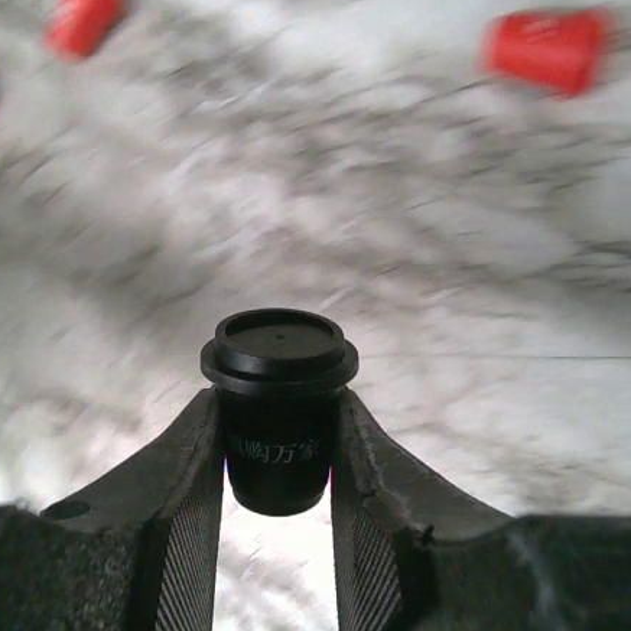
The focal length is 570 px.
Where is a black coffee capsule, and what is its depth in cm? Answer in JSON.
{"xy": [279, 366], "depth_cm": 11.6}
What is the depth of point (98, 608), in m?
0.049
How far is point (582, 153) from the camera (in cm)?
25.2
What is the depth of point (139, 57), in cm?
33.1
